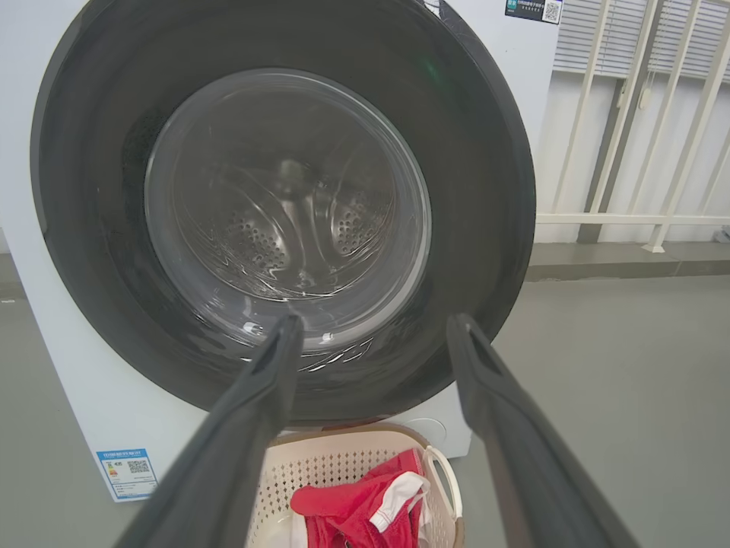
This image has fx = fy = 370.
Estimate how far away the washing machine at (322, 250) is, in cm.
41.5
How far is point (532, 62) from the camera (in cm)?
37.9
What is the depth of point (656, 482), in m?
0.709
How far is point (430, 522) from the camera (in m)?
0.535
